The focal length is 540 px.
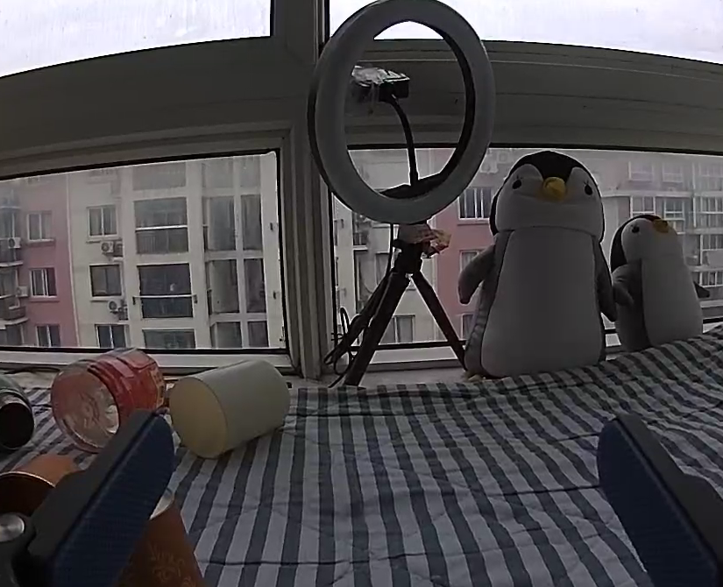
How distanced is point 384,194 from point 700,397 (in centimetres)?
41.1

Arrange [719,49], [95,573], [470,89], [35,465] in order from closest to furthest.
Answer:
[95,573], [35,465], [470,89], [719,49]

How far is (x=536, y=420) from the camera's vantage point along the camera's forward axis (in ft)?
1.609

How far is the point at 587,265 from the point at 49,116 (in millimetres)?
778

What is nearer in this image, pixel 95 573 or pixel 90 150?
pixel 95 573

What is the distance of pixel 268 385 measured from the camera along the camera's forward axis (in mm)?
489

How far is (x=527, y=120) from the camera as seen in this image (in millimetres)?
692

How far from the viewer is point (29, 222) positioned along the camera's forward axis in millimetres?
749

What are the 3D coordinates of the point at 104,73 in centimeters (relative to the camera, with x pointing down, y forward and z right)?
(-30.9, 66.4, -37.1)

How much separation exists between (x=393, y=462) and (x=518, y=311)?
29.6 centimetres

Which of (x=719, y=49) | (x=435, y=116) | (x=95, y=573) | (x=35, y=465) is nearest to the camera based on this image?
(x=95, y=573)

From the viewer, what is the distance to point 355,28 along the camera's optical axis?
479 mm

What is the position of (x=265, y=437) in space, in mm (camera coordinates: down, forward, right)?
(135, 489, -90)

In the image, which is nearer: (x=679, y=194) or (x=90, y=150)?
(x=90, y=150)

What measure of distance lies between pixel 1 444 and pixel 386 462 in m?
0.355

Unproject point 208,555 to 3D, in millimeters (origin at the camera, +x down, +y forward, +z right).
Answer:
(162, 295, -95)

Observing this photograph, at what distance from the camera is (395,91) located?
2.079 ft

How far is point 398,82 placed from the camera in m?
0.625

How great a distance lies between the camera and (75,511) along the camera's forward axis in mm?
75

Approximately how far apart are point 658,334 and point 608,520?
0.423m

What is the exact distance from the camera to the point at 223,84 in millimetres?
670

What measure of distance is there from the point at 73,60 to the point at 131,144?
184 millimetres

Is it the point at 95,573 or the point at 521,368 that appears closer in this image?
the point at 95,573
